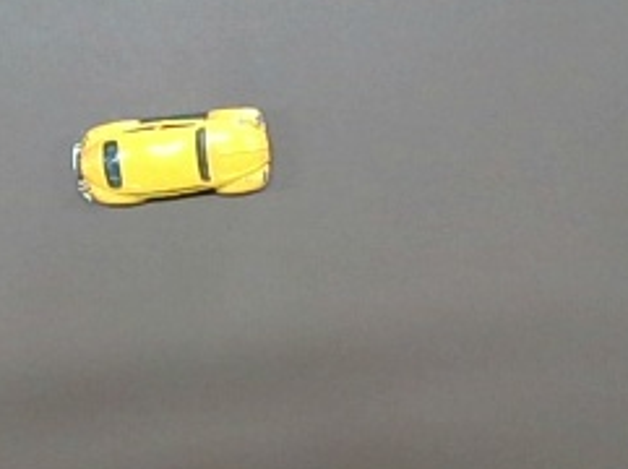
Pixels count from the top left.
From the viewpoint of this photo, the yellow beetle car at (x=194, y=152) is 21.8 inches away.
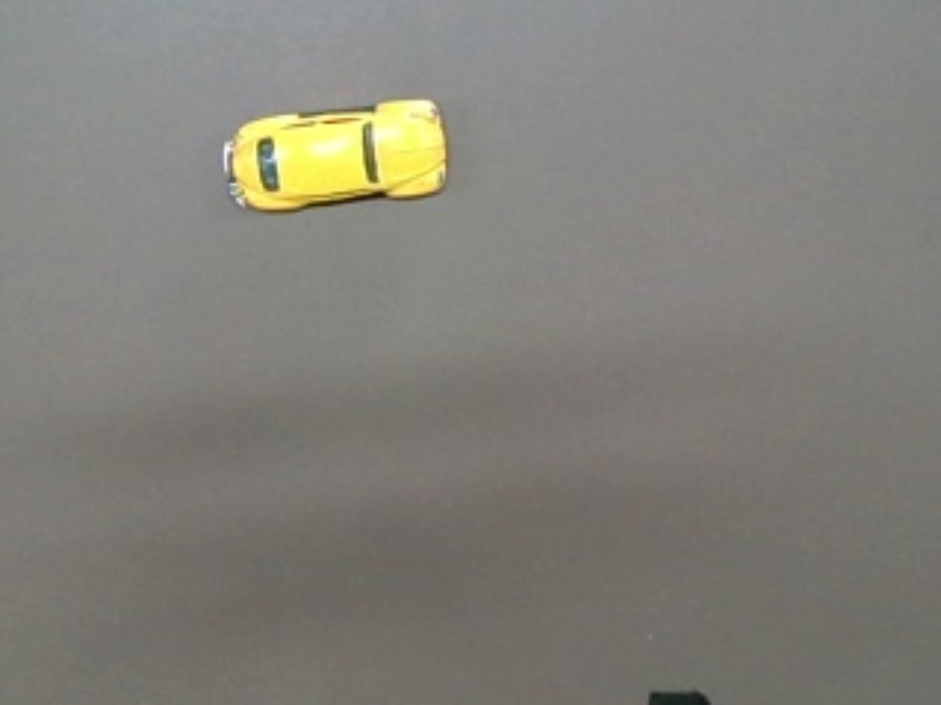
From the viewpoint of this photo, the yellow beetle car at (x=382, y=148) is 22.0 inches away.
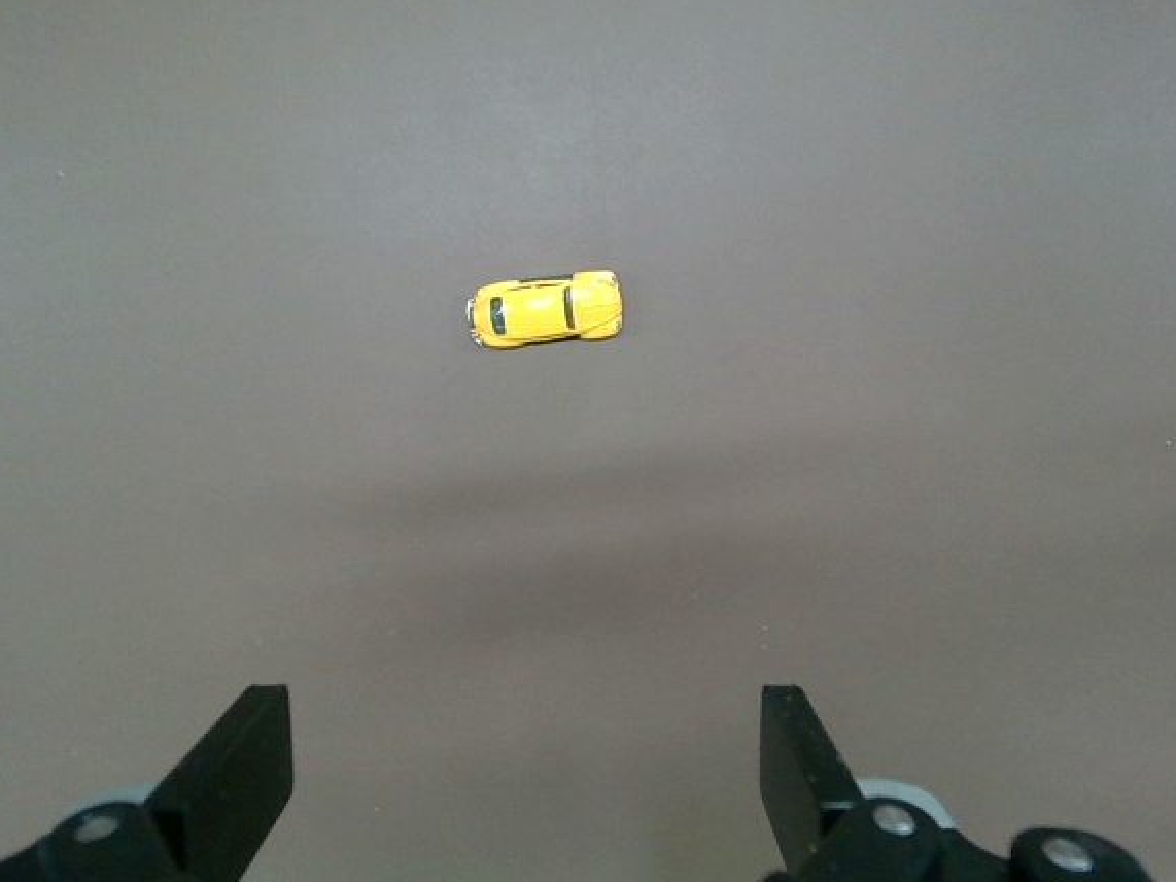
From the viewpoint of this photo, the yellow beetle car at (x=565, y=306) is 21.9 inches away.
